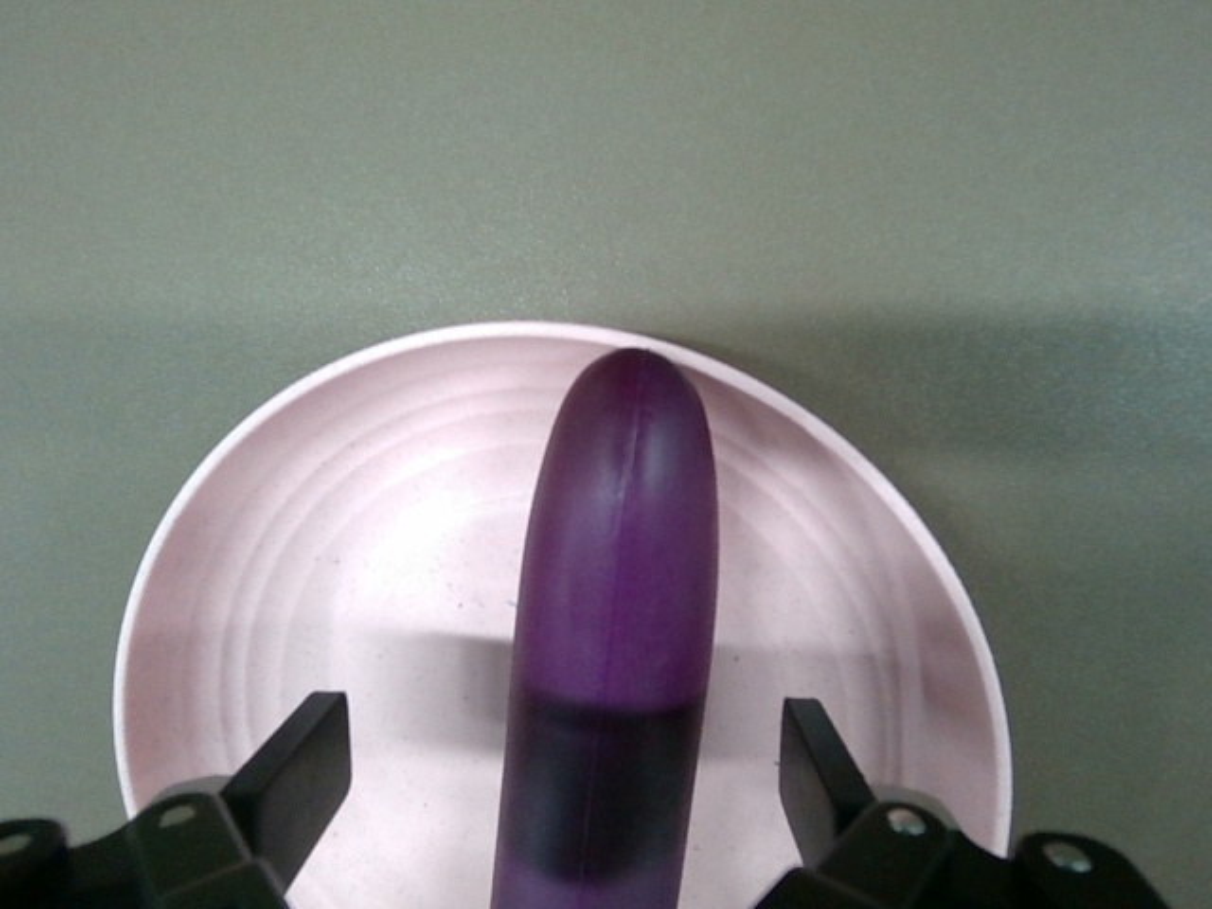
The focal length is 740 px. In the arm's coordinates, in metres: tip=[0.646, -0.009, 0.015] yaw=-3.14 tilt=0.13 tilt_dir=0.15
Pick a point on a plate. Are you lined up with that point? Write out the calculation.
Plate: pixel (338, 548)
Going straight down, the gripper lands at: (565, 740)
Offset right in the picture: about -0.057 m
Offset up in the picture: about 0.040 m
Picture right, in the arm's axes = (cos(yaw), sin(yaw)) = (cos(-3.14), sin(-3.14)) = (-1.000, -0.002)
Picture up, in the arm's axes = (-sin(yaw), cos(yaw)) = (0.002, -1.000)
Move = offset right * picture right + offset up * picture up = -0.057 * (-1.000, -0.002) + 0.040 * (0.002, -1.000) = (0.057, -0.040) m
Target = tip + move = (0.646, -0.009) + (0.057, -0.040) = (0.703, -0.049) m
Length of the move = sqrt(0.057^2 + (-0.040)^2) = 0.070 m
Lined up (within 0.02 m)? 0.070 >= 0.02, so no
